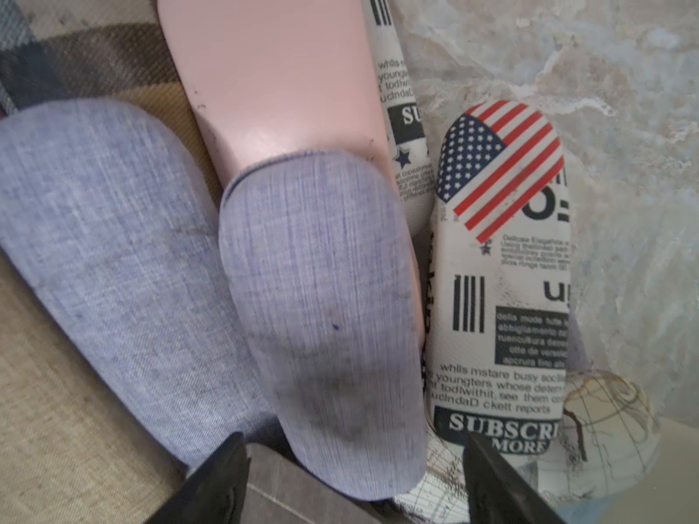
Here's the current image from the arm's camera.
In the image seen by the wrist camera, must the arm shift upward or downward to aim at the lavender case @ (321, 294)?
=> up
Depth of the lavender case @ (321, 294) from the viewer (inches)?
=> 4
